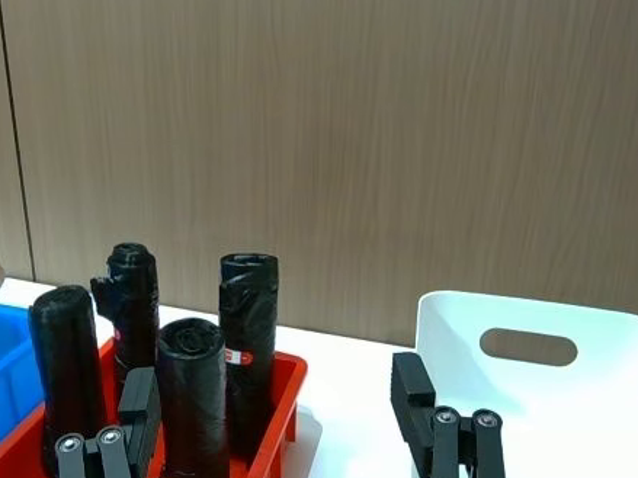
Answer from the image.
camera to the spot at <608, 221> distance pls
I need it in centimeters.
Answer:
55.8 cm
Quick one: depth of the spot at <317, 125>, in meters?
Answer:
0.584 m
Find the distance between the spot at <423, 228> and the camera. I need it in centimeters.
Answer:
60.2 cm
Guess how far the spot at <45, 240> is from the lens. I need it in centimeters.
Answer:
71.0 cm
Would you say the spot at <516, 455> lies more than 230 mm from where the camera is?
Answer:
yes
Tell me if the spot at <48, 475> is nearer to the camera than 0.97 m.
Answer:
yes
